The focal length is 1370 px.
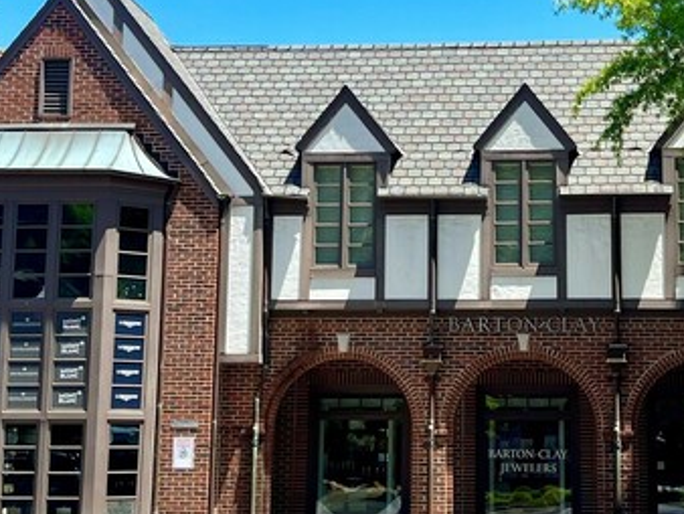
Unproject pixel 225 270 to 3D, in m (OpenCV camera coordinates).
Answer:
(-1.76, 0.20, 21.14)

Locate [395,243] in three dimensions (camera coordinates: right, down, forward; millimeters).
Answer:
(833, -204, 21181)

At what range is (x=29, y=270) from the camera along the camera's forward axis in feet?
67.3

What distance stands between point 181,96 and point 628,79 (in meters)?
7.02

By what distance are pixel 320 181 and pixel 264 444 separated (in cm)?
416

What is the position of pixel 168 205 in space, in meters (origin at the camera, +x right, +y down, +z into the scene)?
(-2.61, -0.79, 21.04)

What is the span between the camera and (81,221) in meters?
20.5

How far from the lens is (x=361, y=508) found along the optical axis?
2237 centimetres

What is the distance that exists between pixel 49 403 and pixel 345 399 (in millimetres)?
4886

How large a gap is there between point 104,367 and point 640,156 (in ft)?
28.9

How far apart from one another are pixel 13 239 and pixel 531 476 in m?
8.80

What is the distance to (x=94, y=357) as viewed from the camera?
795 inches

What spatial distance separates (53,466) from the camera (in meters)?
20.2

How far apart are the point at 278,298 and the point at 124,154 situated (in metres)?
3.19

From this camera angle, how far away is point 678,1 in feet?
54.8

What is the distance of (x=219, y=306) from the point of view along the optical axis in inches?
824

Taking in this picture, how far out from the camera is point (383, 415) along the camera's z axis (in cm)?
2248

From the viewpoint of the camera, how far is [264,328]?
69.1ft
